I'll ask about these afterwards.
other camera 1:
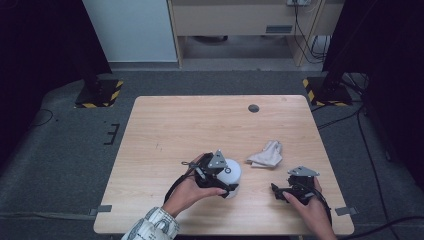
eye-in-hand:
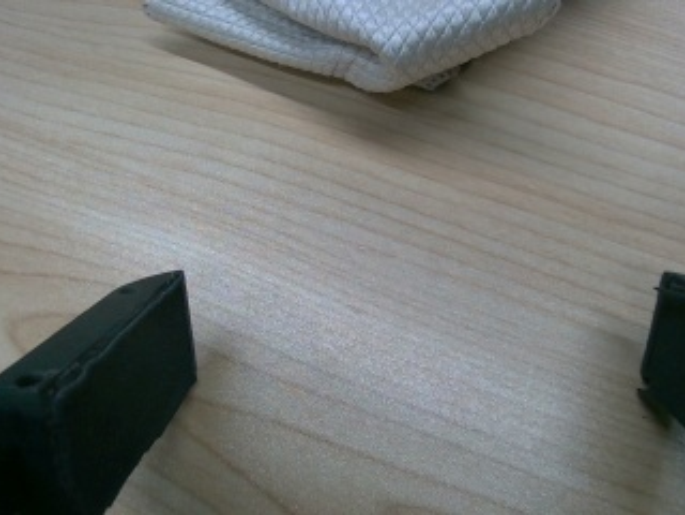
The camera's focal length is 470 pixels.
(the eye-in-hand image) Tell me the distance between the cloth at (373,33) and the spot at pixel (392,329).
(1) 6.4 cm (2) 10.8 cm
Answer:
(1)
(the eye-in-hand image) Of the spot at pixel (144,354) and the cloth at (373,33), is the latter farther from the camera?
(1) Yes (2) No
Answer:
(1)
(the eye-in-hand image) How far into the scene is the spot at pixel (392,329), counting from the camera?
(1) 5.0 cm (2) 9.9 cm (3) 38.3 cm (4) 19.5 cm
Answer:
(2)
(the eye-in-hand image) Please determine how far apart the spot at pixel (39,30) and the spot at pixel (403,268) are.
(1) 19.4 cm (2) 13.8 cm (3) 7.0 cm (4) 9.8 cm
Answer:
(2)
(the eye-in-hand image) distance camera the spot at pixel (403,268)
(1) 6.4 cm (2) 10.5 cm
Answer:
(2)
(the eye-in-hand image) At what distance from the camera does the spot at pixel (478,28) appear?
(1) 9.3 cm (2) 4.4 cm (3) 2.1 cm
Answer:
(1)
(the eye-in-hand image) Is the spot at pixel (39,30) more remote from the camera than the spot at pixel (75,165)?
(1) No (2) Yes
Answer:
(2)
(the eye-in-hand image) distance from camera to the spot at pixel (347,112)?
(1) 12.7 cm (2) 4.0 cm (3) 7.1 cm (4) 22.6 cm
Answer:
(1)
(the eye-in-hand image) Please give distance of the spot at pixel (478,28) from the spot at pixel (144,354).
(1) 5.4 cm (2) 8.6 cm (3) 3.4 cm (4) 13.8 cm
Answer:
(2)
